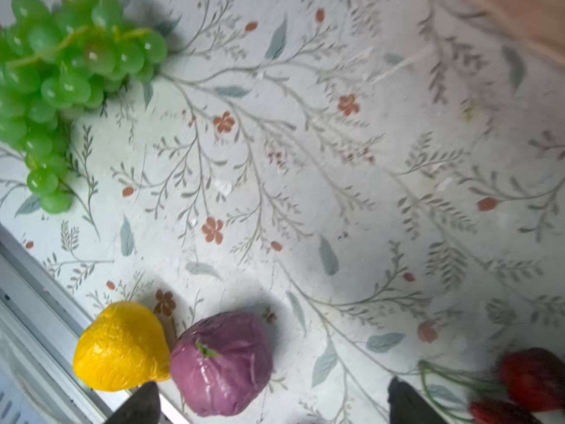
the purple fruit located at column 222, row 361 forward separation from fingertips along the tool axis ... 0.047 m
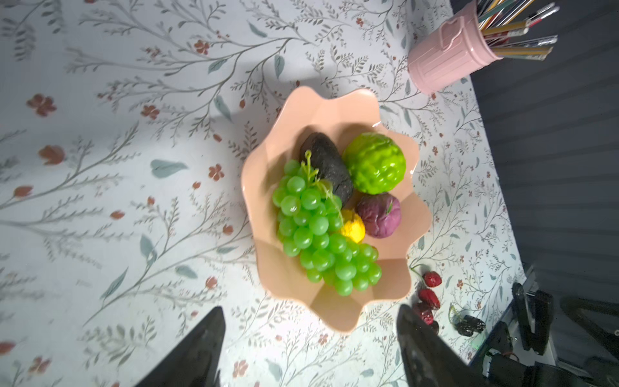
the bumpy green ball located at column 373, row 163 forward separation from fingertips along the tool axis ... 0.168 m
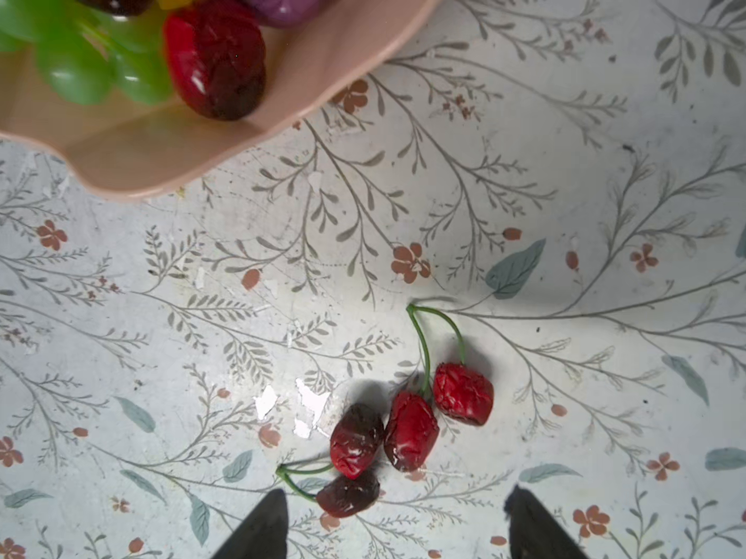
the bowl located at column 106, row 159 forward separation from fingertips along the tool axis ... 0.060 m
